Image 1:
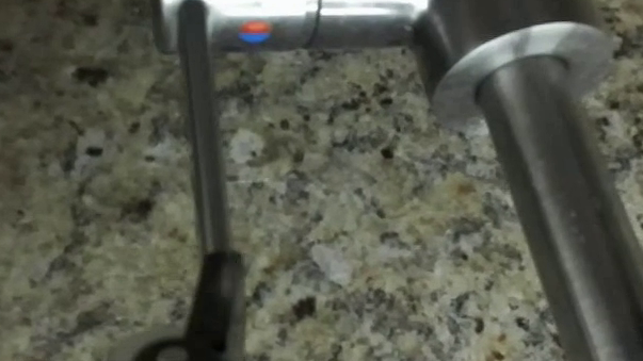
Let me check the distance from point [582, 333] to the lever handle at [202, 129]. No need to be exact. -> 10 cm.
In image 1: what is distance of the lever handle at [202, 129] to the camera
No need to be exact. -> 18 cm.
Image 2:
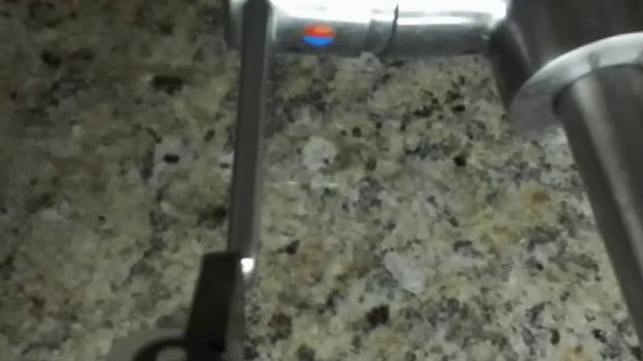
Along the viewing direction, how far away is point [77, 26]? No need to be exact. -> 25 cm.
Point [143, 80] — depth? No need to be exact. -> 24 cm.
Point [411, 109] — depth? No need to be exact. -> 25 cm.
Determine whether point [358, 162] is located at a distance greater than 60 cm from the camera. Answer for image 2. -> Nope.
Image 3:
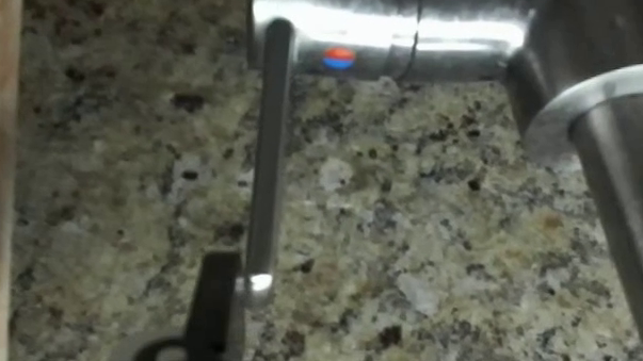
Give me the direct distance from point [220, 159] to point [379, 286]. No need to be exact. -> 6 cm.
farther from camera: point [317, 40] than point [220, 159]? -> Nope.
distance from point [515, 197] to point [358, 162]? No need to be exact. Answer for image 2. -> 5 cm.
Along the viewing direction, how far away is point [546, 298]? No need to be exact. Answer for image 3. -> 23 cm.
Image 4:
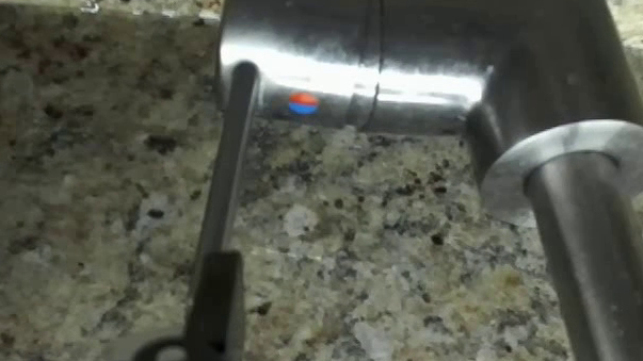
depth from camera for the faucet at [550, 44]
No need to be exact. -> 21 cm.
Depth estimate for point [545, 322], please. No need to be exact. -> 24 cm.
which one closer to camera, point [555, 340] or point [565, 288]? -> Point [565, 288].
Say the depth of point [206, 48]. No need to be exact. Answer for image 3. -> 26 cm.
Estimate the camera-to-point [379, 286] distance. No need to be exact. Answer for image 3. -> 23 cm.
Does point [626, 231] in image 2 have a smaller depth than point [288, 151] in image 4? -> Yep.
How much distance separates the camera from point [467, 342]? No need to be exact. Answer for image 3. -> 22 cm.
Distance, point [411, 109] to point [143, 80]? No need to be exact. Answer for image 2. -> 9 cm.
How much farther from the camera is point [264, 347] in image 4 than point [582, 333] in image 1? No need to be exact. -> 5 cm.
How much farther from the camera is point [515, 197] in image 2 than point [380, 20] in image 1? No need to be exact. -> 4 cm.
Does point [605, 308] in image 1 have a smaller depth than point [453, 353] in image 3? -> Yep.
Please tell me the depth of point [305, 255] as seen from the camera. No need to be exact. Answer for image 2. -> 23 cm.
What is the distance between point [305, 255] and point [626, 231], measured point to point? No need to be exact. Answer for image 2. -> 9 cm.
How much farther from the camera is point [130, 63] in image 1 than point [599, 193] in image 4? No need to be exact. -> 5 cm.
